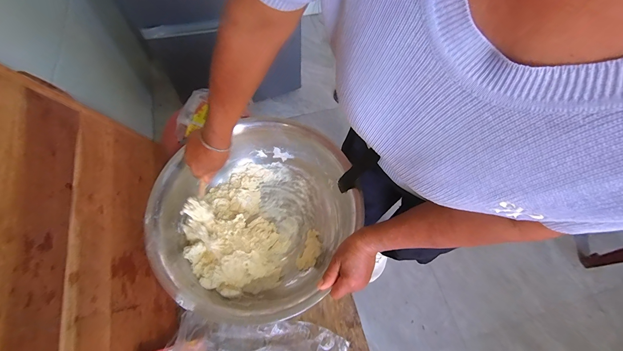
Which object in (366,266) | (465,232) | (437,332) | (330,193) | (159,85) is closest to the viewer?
(465,232)

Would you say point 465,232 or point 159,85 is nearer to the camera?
point 465,232

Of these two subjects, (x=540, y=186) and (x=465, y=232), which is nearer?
(x=540, y=186)

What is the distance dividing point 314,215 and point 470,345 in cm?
88.6

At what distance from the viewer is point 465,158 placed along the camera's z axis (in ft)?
0.70

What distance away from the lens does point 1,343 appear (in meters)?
0.32

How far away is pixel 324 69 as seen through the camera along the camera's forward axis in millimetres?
1681

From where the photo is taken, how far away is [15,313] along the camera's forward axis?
0.34 meters

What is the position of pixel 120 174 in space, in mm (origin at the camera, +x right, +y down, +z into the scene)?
(-378, -1, 554)

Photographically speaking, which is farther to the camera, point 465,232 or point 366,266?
point 366,266

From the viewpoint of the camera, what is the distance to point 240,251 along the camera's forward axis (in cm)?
53.1

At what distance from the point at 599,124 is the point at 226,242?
537mm

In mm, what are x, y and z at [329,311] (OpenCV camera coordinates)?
(36, 271, 558)

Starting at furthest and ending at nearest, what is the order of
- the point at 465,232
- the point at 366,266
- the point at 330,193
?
the point at 330,193 > the point at 366,266 > the point at 465,232

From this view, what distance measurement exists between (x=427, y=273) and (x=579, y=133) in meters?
1.12

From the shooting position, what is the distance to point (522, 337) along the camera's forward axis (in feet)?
3.39

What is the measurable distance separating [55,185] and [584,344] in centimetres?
164.2

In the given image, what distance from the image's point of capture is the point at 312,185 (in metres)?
0.66

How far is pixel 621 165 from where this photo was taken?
0.16m

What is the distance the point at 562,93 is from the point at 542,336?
1292 millimetres

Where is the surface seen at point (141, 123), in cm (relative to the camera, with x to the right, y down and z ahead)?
(-80.8, -24.9, 132.8)

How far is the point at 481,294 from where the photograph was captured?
1.11 meters

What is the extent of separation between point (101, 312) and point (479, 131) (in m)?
0.55
